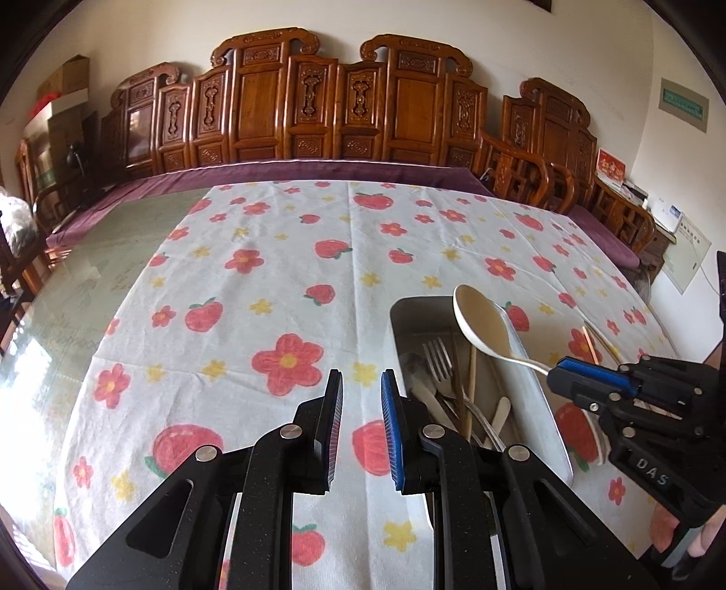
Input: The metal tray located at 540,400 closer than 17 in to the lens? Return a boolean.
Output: true
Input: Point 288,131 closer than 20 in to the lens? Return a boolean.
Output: false
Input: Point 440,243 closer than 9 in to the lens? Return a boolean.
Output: false
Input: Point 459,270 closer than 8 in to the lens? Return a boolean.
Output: false
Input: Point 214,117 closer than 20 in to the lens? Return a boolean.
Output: false
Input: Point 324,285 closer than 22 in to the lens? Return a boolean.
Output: true
